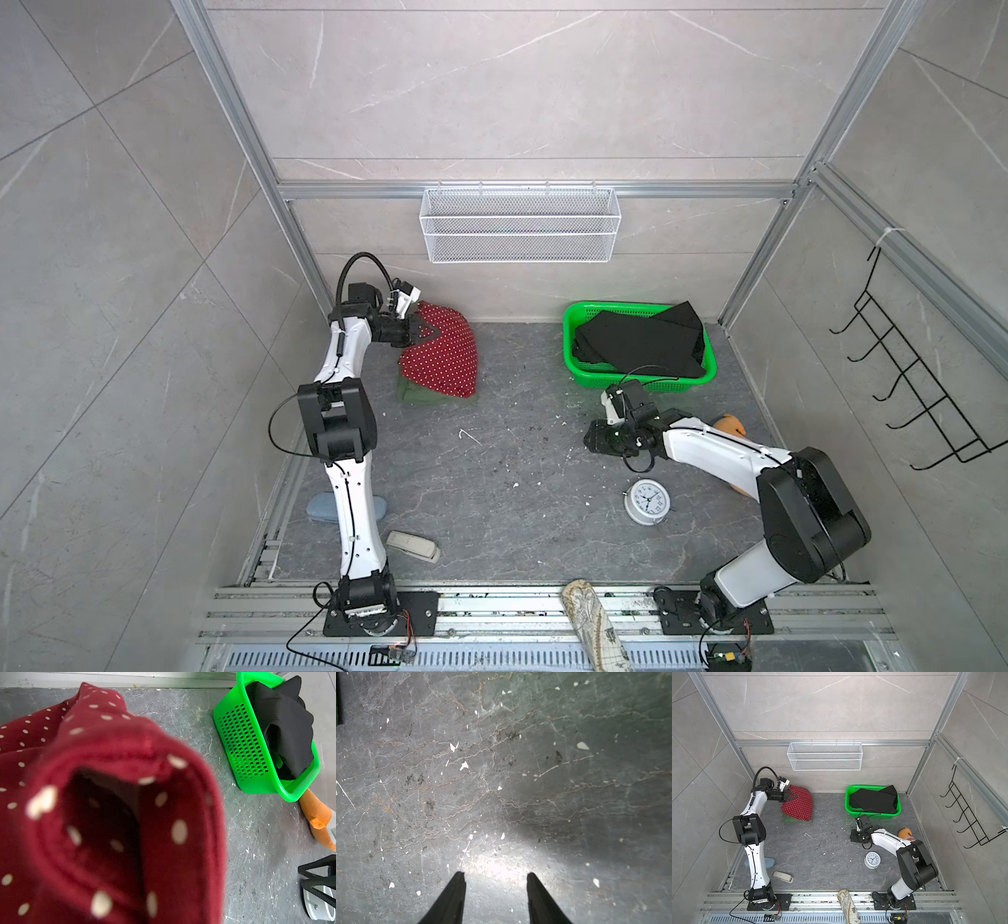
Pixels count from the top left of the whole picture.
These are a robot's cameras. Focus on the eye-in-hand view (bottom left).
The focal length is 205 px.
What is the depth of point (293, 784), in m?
0.455
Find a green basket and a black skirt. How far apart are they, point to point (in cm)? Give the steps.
Green basket: at (237, 739), depth ≈ 40.5 cm
Black skirt: at (285, 730), depth ≈ 38.9 cm
Gap in the image plane ≈ 8.7 cm
Depth gap = 40.5 − 38.9 = 1.6 cm
Total distance = √(gap in the image plane² + depth gap²) = √(8.7² + 1.6²) = 8.8 cm
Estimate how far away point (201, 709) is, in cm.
42.8
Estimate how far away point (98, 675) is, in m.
0.280
